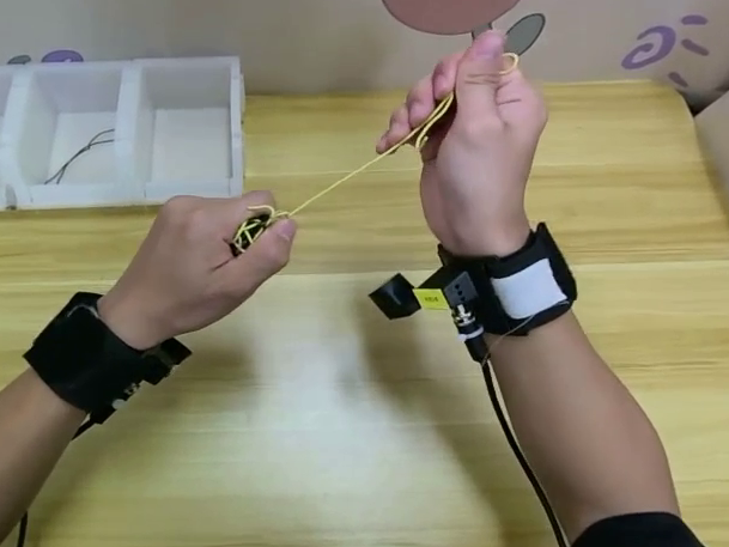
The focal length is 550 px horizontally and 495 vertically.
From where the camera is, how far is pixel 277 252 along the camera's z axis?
0.30 meters

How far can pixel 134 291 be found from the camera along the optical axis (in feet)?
1.00

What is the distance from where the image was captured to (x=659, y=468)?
0.37 m

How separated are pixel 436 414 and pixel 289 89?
1.469 feet

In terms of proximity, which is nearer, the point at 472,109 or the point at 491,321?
the point at 472,109

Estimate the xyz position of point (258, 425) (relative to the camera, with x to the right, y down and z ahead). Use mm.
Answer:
(-98, 156, 499)

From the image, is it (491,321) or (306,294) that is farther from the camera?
(306,294)

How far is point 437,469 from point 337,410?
10.2cm

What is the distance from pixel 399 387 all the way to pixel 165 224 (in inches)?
12.20

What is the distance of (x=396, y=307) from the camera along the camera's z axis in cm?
36.2

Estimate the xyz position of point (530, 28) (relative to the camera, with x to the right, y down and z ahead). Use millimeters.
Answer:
(177, -295, 630)

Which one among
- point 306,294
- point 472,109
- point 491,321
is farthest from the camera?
point 306,294

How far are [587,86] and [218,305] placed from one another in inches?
23.72

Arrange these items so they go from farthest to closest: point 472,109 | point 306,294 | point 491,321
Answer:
point 306,294
point 491,321
point 472,109

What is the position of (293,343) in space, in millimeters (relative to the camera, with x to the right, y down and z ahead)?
(-71, 76, 535)

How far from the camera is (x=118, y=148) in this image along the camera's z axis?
53.2 centimetres

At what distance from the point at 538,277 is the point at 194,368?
0.34 metres

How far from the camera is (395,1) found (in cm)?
54.1

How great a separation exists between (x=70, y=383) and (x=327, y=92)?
522mm

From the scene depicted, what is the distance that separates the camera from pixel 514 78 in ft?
1.03

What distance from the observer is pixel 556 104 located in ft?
2.28

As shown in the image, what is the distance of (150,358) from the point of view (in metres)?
0.32

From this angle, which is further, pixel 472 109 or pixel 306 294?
pixel 306 294
